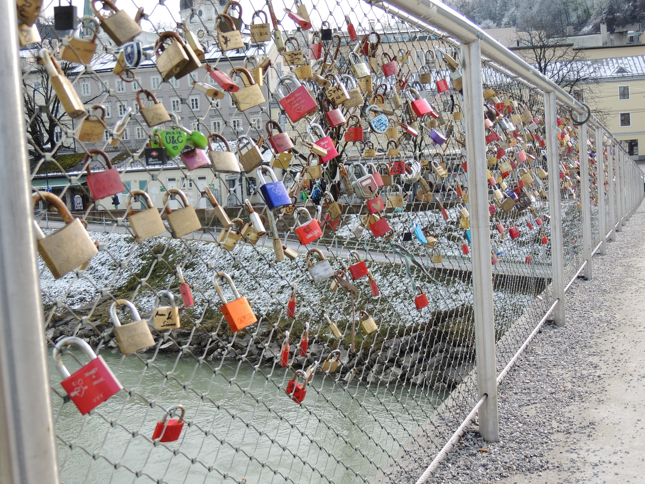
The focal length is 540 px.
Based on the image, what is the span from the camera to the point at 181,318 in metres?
11.2

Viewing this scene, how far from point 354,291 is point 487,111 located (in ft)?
5.33

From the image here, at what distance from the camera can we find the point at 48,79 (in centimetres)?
82

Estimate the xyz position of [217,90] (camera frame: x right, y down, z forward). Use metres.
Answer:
(-0.20, -0.28, 1.01)

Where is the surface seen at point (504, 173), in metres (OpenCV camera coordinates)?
(0.98, -0.37, 2.91)

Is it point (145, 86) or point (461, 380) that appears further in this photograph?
point (461, 380)

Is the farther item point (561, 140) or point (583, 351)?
point (561, 140)

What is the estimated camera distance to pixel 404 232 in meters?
2.04

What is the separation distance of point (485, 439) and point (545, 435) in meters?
0.23

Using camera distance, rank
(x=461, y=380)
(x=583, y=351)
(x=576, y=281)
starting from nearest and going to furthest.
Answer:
(x=461, y=380) → (x=583, y=351) → (x=576, y=281)

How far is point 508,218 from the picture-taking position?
3516 millimetres

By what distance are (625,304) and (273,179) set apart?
3.81 metres

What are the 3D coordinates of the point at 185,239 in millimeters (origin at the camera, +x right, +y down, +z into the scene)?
(-330, -6, 1299)

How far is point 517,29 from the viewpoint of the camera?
34000mm

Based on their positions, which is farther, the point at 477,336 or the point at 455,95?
the point at 455,95

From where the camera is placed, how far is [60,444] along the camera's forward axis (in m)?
6.93

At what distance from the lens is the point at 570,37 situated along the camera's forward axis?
3856 cm

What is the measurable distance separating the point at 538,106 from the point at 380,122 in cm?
372

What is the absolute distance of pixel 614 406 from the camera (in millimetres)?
2268

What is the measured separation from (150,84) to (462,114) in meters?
1.41

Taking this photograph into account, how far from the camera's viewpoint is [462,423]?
81.4 inches

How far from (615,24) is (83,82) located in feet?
203

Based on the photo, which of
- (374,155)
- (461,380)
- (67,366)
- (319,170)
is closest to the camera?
(319,170)
